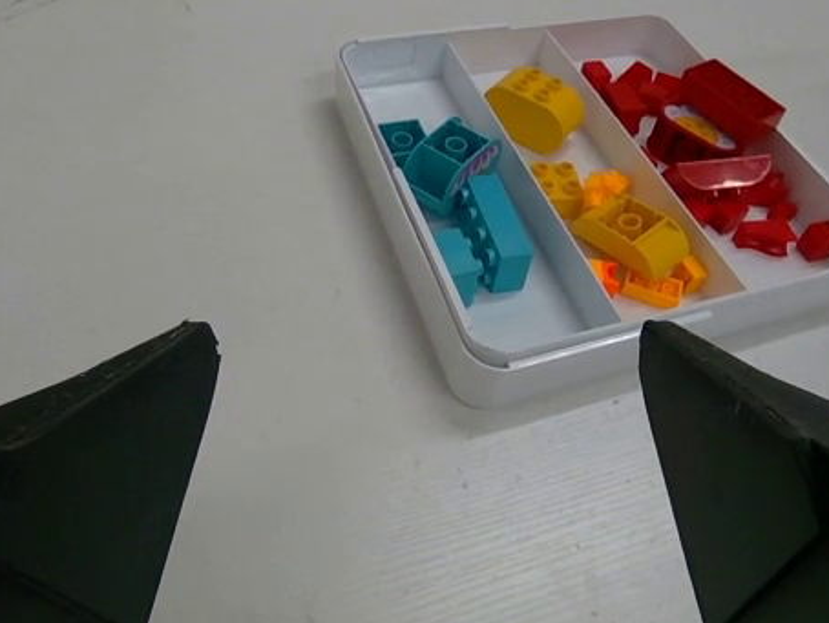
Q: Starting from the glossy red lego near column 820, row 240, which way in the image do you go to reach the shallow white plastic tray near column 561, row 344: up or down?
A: down
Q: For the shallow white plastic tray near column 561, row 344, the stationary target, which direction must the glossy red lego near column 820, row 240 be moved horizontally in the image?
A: left
